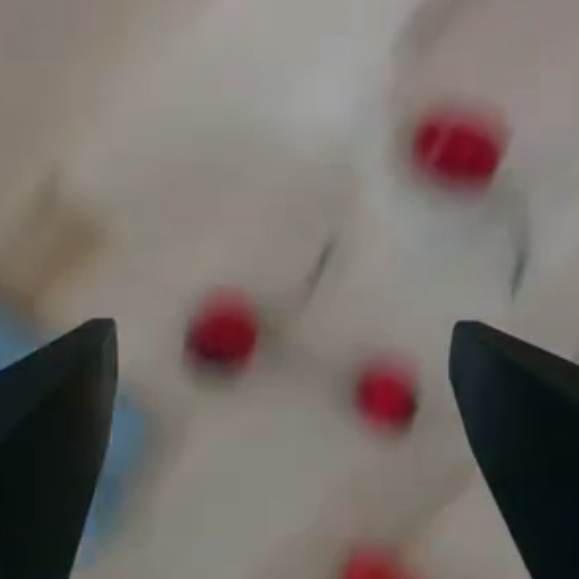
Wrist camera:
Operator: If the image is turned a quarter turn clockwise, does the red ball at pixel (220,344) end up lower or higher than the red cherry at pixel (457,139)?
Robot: higher
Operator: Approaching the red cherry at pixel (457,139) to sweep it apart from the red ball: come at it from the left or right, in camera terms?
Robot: left
